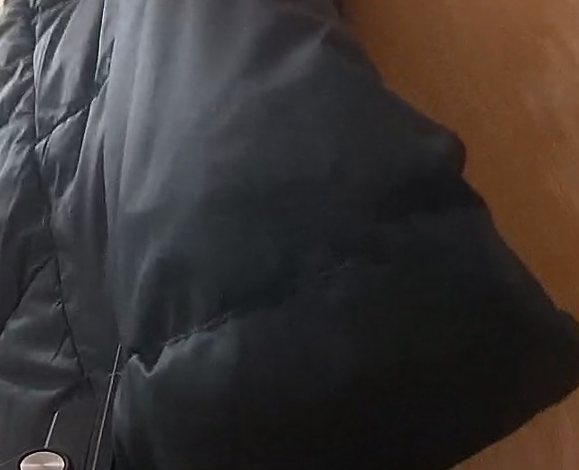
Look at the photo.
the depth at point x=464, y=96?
about 14.5 centimetres
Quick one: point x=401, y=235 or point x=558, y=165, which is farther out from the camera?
point x=558, y=165
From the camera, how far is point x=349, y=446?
about 7.4 centimetres
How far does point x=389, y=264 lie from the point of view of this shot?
about 8.1 centimetres
